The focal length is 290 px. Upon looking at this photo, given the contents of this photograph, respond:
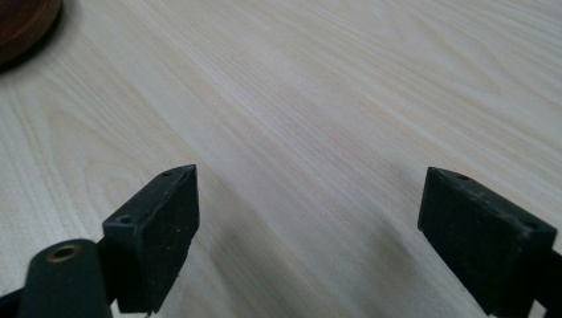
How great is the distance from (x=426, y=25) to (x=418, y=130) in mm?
77

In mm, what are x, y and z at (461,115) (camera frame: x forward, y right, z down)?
(140, 88, -21)

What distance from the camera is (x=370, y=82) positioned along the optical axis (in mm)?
149

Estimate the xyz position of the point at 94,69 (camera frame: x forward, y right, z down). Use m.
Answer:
(0.152, -0.099, -0.047)

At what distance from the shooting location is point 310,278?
10.5 centimetres

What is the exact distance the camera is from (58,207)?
0.381 ft

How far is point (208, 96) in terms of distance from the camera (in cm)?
14.4

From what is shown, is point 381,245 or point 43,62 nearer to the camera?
point 381,245

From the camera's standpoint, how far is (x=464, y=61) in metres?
0.157

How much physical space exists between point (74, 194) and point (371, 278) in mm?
123

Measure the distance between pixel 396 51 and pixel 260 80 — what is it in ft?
0.258

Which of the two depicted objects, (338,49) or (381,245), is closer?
(381,245)

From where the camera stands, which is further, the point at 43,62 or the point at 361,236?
the point at 43,62

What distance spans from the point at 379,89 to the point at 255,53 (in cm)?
6.9

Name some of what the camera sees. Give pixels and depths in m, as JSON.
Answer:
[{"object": "dark brown spoon", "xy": [20, 23], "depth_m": 0.153}]

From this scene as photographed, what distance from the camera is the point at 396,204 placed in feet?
0.388

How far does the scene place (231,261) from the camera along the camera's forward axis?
0.351 feet

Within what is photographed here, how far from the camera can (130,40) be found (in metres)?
0.162
